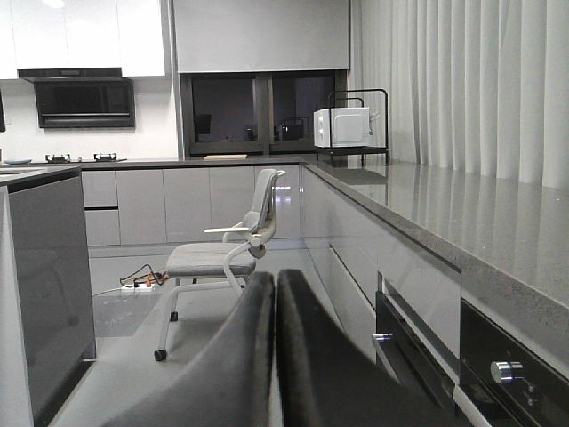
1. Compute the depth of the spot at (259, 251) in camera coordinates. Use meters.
2.10m
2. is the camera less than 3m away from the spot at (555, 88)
yes
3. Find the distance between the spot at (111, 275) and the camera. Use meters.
3.29m
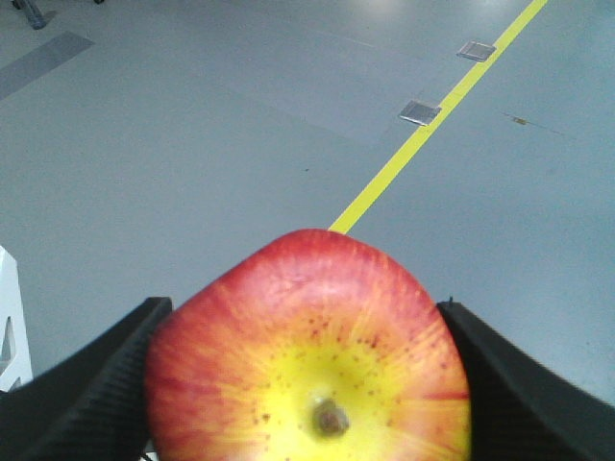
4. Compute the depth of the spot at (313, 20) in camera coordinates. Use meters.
2.27m
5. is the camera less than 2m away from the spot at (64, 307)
yes
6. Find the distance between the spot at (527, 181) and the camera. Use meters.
1.47m
